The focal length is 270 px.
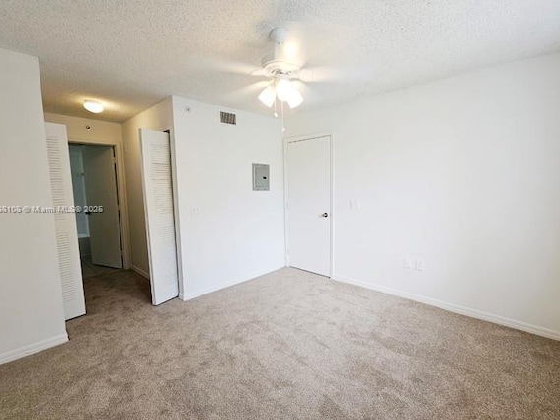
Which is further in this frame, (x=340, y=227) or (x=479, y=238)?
(x=340, y=227)

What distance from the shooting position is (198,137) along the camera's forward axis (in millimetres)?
3467

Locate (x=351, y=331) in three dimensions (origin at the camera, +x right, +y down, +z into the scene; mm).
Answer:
(680, 1153, 2576)

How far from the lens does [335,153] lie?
3.78m

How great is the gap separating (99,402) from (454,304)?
10.6ft

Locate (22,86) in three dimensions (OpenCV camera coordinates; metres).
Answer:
(-2.08, -1.00, 2.31)

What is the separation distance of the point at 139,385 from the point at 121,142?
12.8ft

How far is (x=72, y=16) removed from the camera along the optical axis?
1773 mm

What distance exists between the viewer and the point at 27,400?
1897mm

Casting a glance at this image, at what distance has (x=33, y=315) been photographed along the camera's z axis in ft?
7.97

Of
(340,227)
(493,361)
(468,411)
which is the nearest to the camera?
(468,411)

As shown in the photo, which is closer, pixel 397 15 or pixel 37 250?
pixel 397 15

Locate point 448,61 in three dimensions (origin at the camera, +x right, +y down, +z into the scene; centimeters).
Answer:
(150, -131, 237)

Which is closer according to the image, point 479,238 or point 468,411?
point 468,411

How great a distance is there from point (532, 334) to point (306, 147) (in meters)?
3.29

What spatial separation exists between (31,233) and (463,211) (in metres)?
3.97

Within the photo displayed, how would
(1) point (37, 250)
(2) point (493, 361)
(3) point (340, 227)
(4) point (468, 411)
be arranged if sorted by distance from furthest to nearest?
(3) point (340, 227) > (1) point (37, 250) > (2) point (493, 361) > (4) point (468, 411)

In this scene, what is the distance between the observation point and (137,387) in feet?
6.42

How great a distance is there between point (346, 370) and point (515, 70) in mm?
2913

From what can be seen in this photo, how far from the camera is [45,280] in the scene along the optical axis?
2.49 meters

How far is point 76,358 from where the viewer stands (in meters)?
2.33

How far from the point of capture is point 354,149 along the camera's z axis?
3570mm

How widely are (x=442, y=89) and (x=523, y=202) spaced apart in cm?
134
